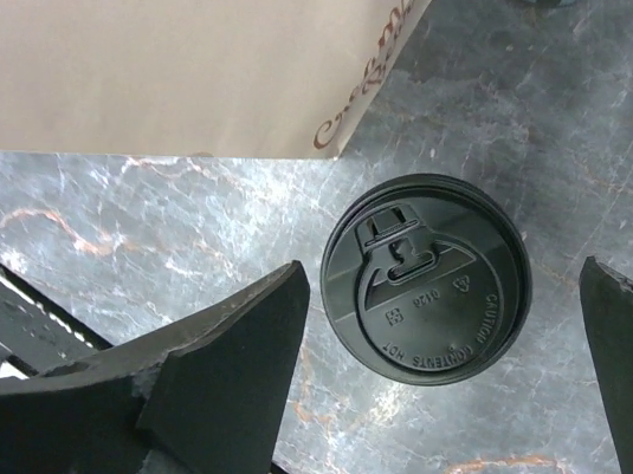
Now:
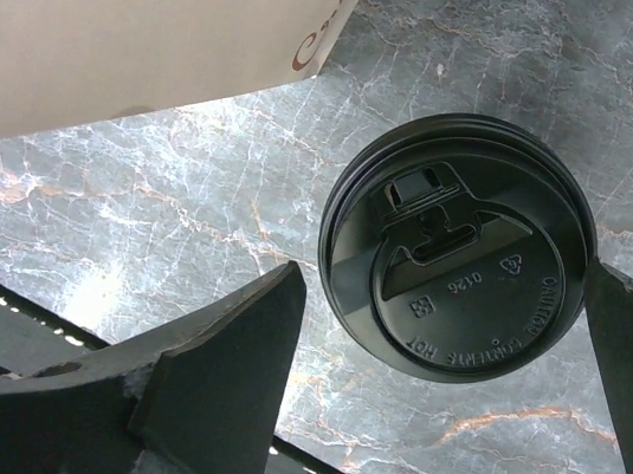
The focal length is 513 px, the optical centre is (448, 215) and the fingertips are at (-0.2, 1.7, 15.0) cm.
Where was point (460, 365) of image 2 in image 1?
[425, 367]
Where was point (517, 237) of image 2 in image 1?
[465, 262]
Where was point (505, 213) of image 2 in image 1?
[455, 243]
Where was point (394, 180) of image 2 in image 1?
[373, 217]
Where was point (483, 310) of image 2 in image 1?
[441, 321]
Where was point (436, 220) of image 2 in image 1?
[403, 247]
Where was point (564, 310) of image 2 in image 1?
[503, 322]
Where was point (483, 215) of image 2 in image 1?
[439, 245]
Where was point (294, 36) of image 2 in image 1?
[313, 121]
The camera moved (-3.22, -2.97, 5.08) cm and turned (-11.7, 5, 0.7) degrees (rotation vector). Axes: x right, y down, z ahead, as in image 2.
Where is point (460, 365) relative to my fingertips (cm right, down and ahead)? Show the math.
In image 1: (425, 367)
Lens distortion: small
Corrected for the turn = (425, 367) rotated by (11.7, -5, -0.7) degrees = (383, 259)
Shift in y = 259 - 365 = -106 px
Pixels from centre = 259 - 215 = 44 px
Depth = (focal length * move down - pixels from centre * move ahead) / shift = (513 * (-2.97) - 44 * 5.08) / (-106) = (-1523.61 - 223.52) / (-106) = -1747.13 / (-106) = 16.5 cm
Right of the camera = (x - centre x) * depth / focal length = (460 - 448) * 16.5 / 513 = 0.4 cm
Down from the camera = (y - centre y) * depth / focal length = (365 - 215) * 16.5 / 513 = 4.8 cm
From the fingertips = (right, down, depth) - fingertips = (0.4, 4.8, 16.5) - (-0.2, 1.7, 15.0) = (0.6, 3.1, 1.5) cm
Is that point where the fingertips would close? no
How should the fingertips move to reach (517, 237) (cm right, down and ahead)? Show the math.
In image 1: (465, 262)
Lens distortion: small
Corrected for the turn = (465, 262) rotated by (11.7, -5, -0.7) degrees = (420, 157)
Shift in x = 420 - 517 = -97 px
Pixels from centre = 420 - 448 = -28 px
Depth = (focal length * move right - pixels from centre * move ahead) / shift = (513 * (-3.22) - (-28) * 5.08) / (-97) = (-1651.86 - (-142.24)) / (-97) = -1509.62 / (-97) = 15.6 cm
Right of the camera = (x - centre x) * depth / focal length = (517 - 448) * 15.6 / 513 = 2.1 cm
Down from the camera = (y - centre y) * depth / focal length = (237 - 215) * 15.6 / 513 = 0.7 cm
From the fingertips = (right, down, depth) - fingertips = (2.1, 0.7, 15.6) - (-0.2, 1.7, 15.0) = (2.3, -1.0, 0.6) cm
Is that point where the fingertips would close? maybe
